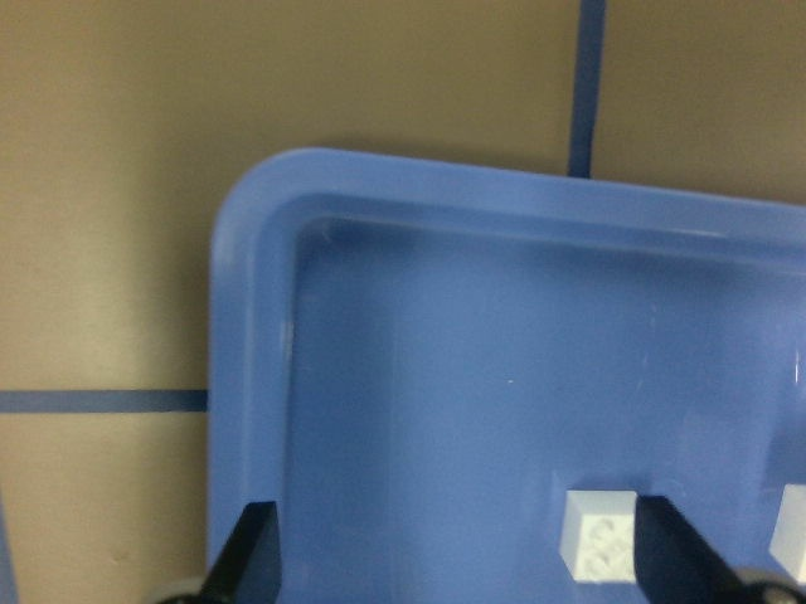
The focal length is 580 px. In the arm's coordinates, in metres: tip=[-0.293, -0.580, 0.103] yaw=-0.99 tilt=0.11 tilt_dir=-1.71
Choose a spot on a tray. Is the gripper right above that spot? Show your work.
Tray: at (451, 346)
Spot straight below the gripper: (415, 386)
Offset right in the image: about 0.017 m
Offset up in the image: about 0.018 m
Image right, in the arm's axes = (cos(yaw), sin(yaw)) = (cos(-0.99), sin(-0.99)) = (0.549, -0.836)
Image up, in the arm's axes = (-sin(yaw), cos(yaw)) = (0.836, 0.549)
Move = offset right * image right + offset up * image up = 0.017 * (0.549, -0.836) + 0.018 * (0.836, 0.549) = (0.024, -0.004) m
New position = tip + move = (-0.293, -0.580) + (0.024, -0.004) = (-0.269, -0.584) m
Length of the move = sqrt(0.024^2 + (-0.004)^2) = 0.024 m
Lined up (within 0.02 m)? 0.024 >= 0.02, so no
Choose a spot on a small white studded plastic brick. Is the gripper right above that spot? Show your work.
Small white studded plastic brick: at (600, 516)
Spot straight below the gripper: (415, 386)
Offset right in the image: about 0.087 m
Offset up in the image: about -0.068 m
Image right, in the arm's axes = (cos(yaw), sin(yaw)) = (cos(-0.99), sin(-0.99)) = (0.549, -0.836)
Image up, in the arm's axes = (-sin(yaw), cos(yaw)) = (0.836, 0.549)
Move = offset right * image right + offset up * image up = 0.087 * (0.549, -0.836) + (-0.068) * (0.836, 0.549) = (-0.009, -0.110) m
New position = tip + move = (-0.293, -0.580) + (-0.009, -0.110) = (-0.302, -0.690) m
Length of the move = sqrt((-0.009)^2 + (-0.110)^2) = 0.110 m
Lined up (within 0.02 m)? 0.110 >= 0.02, so no
